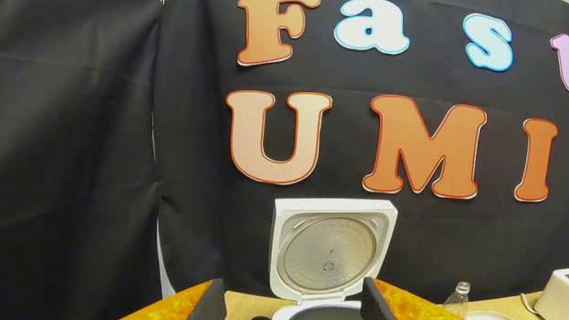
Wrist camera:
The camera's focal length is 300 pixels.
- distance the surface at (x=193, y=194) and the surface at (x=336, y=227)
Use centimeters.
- 63.2cm.
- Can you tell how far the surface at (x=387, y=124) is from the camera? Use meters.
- 0.793m.
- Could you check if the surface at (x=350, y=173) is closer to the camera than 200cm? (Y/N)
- Y.
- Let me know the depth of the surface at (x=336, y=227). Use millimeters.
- 493mm.
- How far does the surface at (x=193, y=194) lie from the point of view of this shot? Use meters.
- 0.975m.
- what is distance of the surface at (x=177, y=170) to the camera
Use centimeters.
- 97.4cm.
